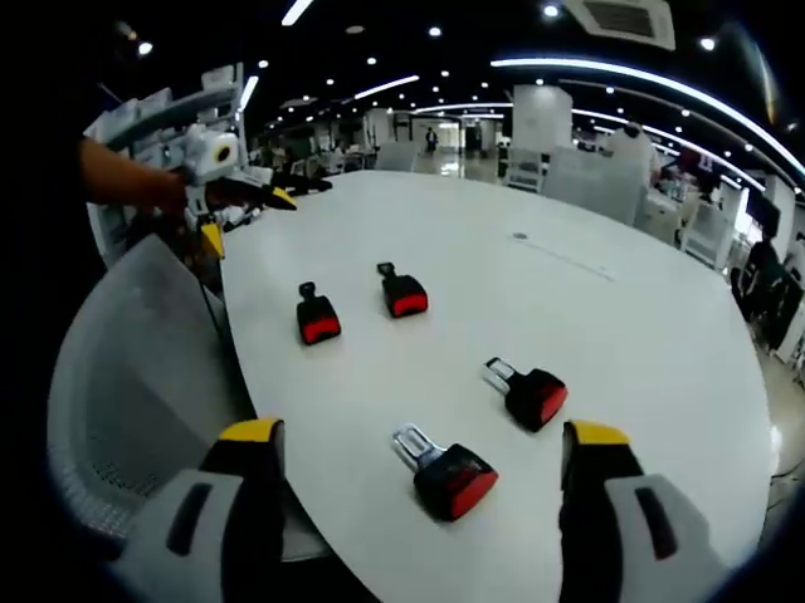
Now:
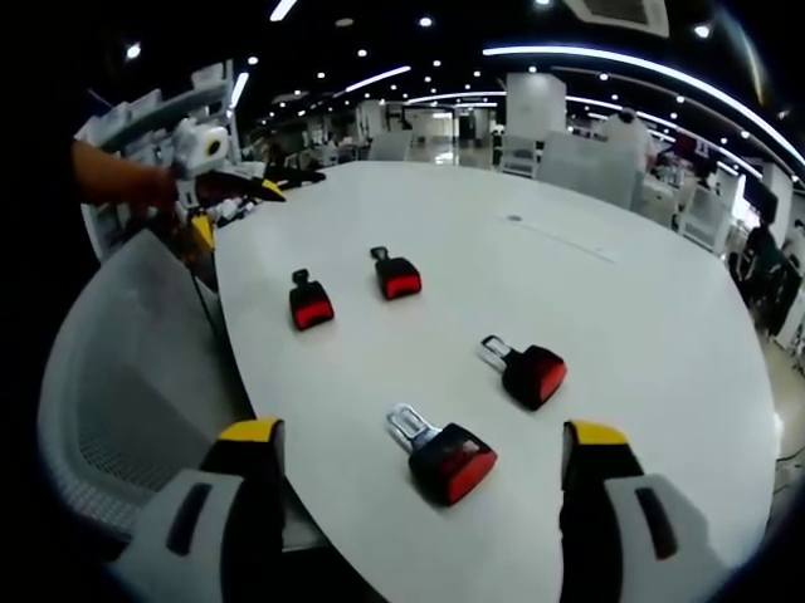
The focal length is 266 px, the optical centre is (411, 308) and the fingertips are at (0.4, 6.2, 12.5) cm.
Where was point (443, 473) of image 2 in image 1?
[448, 490]
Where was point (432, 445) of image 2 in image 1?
[436, 464]
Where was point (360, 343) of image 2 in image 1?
[366, 361]
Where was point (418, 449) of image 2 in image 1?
[423, 467]
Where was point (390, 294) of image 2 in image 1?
[397, 312]
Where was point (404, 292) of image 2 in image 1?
[411, 310]
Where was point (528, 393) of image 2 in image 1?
[530, 416]
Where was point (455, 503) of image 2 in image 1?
[458, 518]
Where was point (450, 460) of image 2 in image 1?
[455, 478]
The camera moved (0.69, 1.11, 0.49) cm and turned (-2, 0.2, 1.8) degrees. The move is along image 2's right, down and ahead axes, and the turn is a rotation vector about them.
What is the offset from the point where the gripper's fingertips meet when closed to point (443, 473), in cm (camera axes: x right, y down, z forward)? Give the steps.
Same point in image 1: (448, 490)
Lens distortion: too large to triangulate
Estimated depth: about 14.7 cm
Right of the camera: about 2.1 cm
Down from the camera: about 10.7 cm
Offset = (right, down, depth) - fingertips = (2.1, 10.7, 14.7) - (0.4, 6.2, 12.5) = (1.7, 4.5, 2.2) cm
Would the fingertips close on that exact spot? no
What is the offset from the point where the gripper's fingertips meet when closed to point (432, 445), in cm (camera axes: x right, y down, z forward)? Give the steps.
Same point in image 1: (436, 464)
Lens distortion: too large to triangulate
Estimated depth: about 16.5 cm
Right of the camera: about 1.4 cm
Down from the camera: about 9.5 cm
Offset = (right, down, depth) - fingertips = (1.4, 9.5, 16.5) - (0.4, 6.2, 12.5) = (1.0, 3.3, 4.0) cm
Would the fingertips close on that exact spot? no
